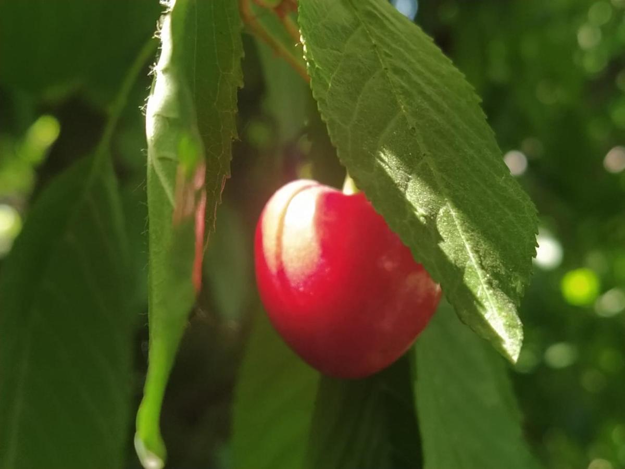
(1) Give me the depth of the red cherry at 338,281.
A. 20.1 centimeters
B. 11.4 centimeters
C. 6.5 centimeters
Solution: B
(2) Set the gripper width for the red cherry at 338,281: how wide is it (centimetres)?
Solution: 2.2 centimeters.
